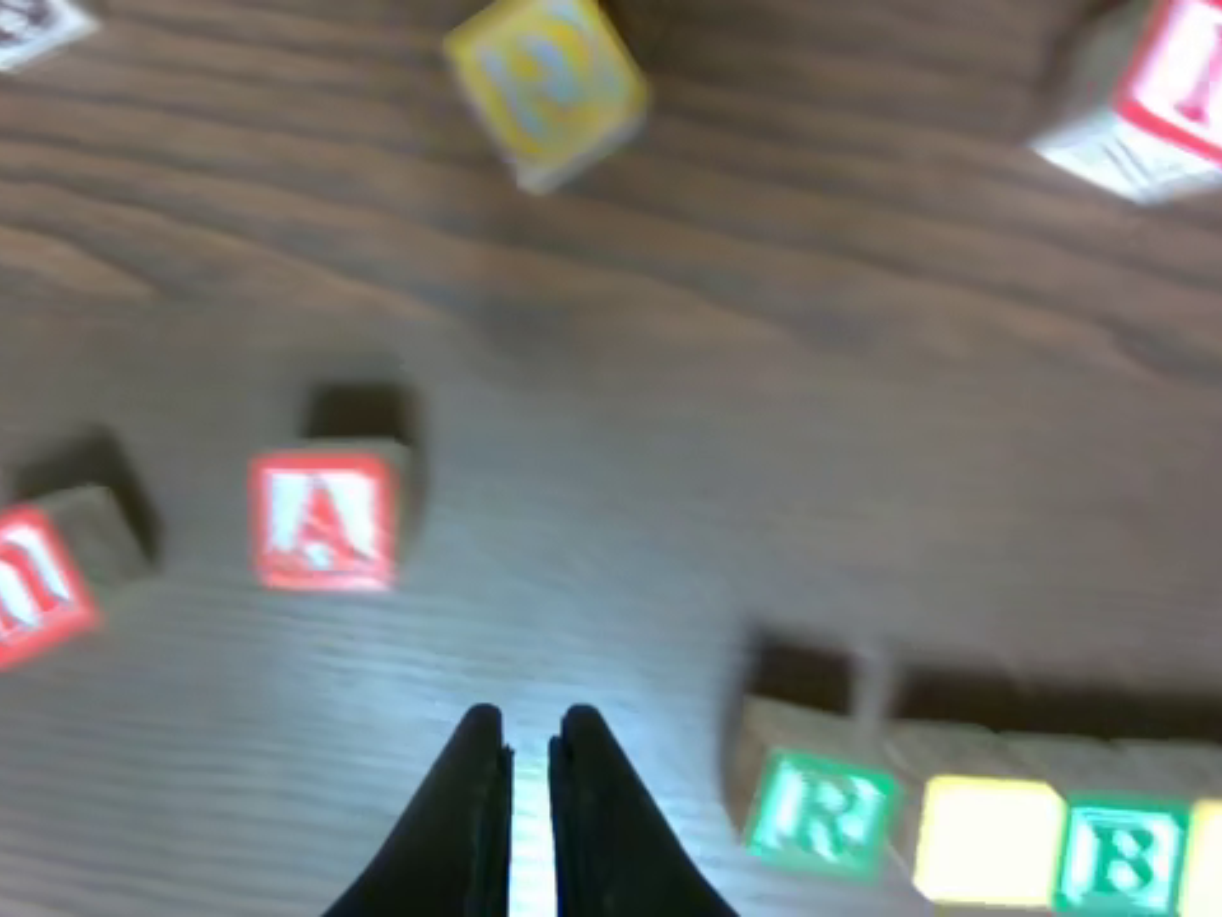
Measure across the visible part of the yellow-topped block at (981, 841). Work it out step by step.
True size ≈ 3.2 cm
Edges: (919, 837), (1059, 847)
Apparent size = √((1059 − 919)² + (847 − 837)²) = 140 px
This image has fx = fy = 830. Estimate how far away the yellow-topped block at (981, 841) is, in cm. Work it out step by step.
Depth = focal length × true size / apparent size = 830 × 3.2 / 140 = 19.0 cm
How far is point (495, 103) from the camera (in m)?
0.173
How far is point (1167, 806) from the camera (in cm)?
18.8
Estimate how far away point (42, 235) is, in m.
0.209
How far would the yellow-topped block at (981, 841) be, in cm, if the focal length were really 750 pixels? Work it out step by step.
Depth = focal length × true size / apparent size = 750 × 3.2 / 140 = 17.1 cm
